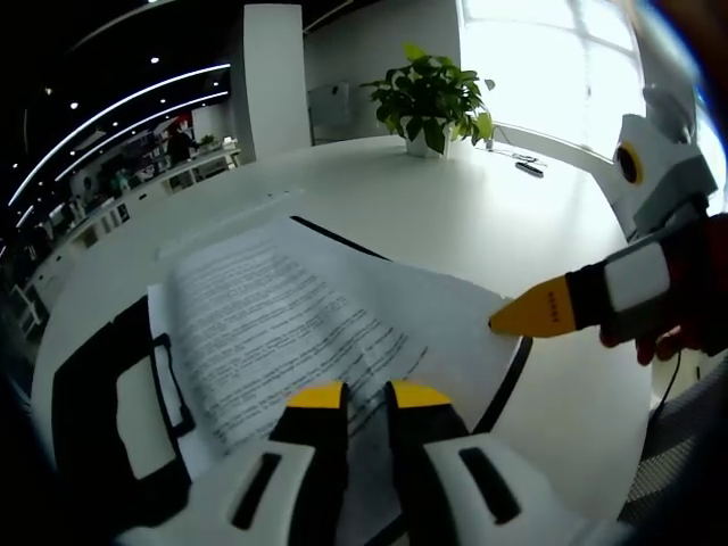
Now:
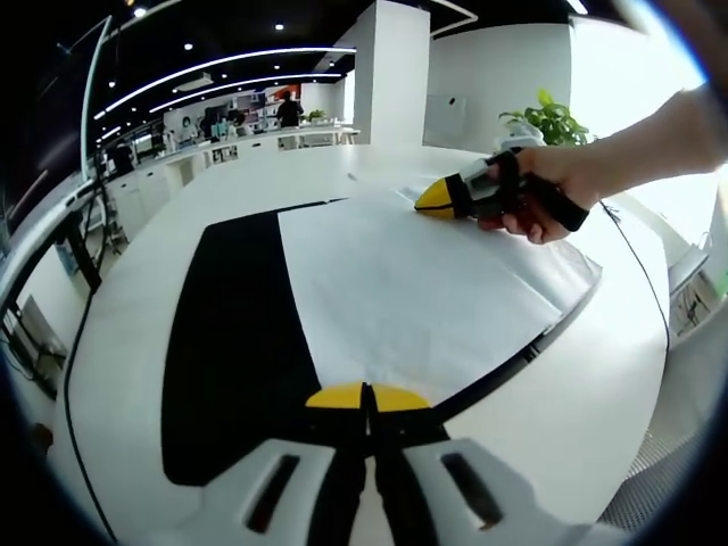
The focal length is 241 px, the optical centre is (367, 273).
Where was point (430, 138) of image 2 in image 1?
[320, 134]
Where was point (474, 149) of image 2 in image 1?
[366, 134]
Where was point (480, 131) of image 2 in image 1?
[368, 113]
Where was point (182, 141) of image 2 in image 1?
[87, 205]
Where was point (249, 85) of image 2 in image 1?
[141, 126]
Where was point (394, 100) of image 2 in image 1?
[273, 106]
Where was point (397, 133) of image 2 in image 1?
[283, 139]
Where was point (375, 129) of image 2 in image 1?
[259, 141]
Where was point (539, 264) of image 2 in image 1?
hidden
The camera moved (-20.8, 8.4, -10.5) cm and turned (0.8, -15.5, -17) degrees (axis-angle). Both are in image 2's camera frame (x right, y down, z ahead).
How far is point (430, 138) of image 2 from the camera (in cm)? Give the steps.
Match in image 1: (320, 134)
Lens distortion: too large to triangulate
Estimated depth ≈ 322.4 cm
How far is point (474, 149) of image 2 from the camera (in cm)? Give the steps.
Match in image 1: (366, 134)
Lens distortion: too large to triangulate
Estimated depth ≈ 259.4 cm
